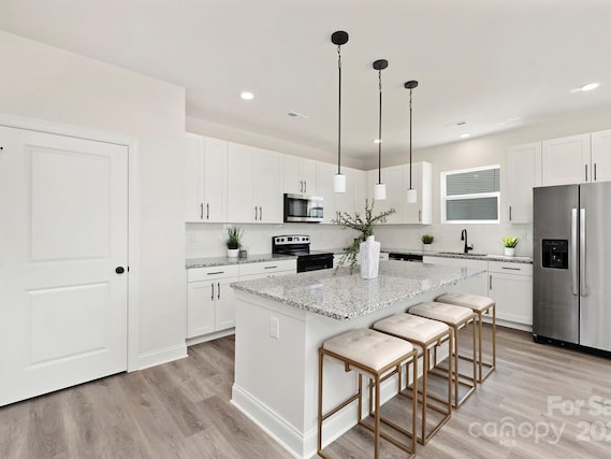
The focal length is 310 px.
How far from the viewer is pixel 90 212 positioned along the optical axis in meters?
2.65

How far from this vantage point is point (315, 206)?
16.3 ft

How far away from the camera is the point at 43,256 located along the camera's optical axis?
8.08 ft

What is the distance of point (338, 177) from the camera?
2.38 m

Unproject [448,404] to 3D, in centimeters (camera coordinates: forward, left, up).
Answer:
(216, -102, -125)

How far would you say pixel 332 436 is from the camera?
1.91m

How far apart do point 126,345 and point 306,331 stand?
200cm

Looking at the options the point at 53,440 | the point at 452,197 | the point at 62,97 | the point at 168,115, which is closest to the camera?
the point at 53,440

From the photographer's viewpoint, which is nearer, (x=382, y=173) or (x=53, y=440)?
(x=53, y=440)

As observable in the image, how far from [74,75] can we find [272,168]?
93.9 inches

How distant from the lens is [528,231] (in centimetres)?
417

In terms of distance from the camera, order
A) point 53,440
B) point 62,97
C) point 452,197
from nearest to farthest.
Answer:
point 53,440, point 62,97, point 452,197

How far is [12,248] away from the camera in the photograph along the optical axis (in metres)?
2.34

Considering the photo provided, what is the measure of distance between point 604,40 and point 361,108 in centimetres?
208

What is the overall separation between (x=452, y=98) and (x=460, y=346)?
2.70 m

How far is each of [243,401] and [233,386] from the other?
0.17m

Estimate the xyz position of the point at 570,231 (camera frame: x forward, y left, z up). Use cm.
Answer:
(323, -288, -2)

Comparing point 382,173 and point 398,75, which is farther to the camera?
point 382,173

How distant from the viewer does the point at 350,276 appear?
2597 millimetres

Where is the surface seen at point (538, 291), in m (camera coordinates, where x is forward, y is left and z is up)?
(3.49, -2.72, -0.72)

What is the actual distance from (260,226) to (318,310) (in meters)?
3.25

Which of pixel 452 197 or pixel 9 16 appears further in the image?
pixel 452 197

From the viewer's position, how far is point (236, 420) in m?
2.12
